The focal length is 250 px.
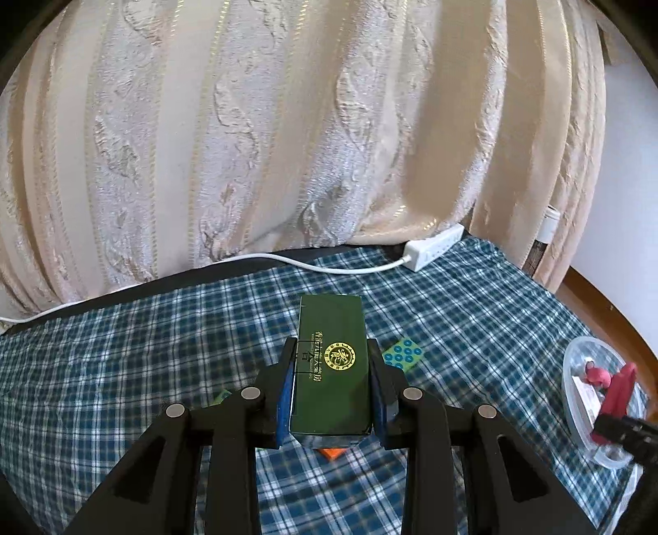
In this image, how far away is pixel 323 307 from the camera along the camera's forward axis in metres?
0.12

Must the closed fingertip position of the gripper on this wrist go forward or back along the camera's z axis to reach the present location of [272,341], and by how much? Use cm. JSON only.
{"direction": "forward", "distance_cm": 14.8}

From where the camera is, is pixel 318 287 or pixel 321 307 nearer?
pixel 321 307

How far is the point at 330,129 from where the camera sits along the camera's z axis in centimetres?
25.1

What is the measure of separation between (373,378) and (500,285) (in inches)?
16.09

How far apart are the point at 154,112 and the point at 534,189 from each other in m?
0.73

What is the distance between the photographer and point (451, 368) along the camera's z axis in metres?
0.25

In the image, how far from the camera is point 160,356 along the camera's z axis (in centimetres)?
24.0

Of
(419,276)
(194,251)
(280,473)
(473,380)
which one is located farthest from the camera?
(419,276)

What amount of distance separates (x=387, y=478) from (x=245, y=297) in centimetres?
27.8

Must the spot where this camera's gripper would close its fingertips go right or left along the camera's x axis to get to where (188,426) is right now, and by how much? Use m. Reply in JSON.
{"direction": "left", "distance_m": 0.043}

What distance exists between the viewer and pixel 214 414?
0.07 meters

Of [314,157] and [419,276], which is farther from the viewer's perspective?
[419,276]

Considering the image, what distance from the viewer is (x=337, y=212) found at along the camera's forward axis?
34.8 cm

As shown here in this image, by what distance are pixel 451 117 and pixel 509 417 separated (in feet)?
1.42

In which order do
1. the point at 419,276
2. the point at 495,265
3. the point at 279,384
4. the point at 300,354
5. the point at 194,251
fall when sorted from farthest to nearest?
the point at 495,265
the point at 419,276
the point at 194,251
the point at 300,354
the point at 279,384

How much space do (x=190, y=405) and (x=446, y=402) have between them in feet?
0.85

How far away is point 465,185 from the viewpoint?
1.104 ft

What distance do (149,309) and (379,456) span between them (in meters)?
0.35

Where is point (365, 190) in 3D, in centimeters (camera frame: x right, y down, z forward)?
(5.0, -12.5, 33.7)

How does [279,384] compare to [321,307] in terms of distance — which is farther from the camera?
[321,307]

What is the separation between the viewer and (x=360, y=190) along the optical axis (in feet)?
1.07

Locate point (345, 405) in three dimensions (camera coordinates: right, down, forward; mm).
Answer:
(6, 47, 87)

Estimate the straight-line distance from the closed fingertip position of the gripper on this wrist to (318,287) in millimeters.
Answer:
233

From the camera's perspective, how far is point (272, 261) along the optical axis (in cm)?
40.1

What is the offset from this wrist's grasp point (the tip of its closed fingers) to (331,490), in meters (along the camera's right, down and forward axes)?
(0.001, 0.135, 0.022)

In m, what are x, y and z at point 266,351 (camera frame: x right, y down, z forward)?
(-0.071, 0.080, 0.267)
